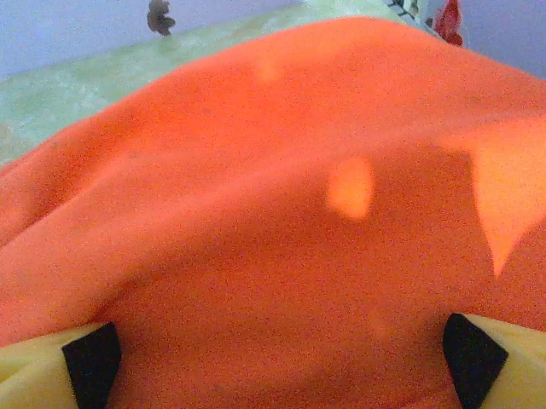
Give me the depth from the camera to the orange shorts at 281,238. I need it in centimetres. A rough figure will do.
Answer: 10 centimetres
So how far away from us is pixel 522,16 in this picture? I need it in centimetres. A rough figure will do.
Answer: 30 centimetres
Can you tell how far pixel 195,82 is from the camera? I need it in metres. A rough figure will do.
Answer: 0.14 metres
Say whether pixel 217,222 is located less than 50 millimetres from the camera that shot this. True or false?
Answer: false
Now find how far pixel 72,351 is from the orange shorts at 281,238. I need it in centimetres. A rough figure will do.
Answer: 6 centimetres
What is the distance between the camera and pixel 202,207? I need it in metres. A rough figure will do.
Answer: 0.10 metres
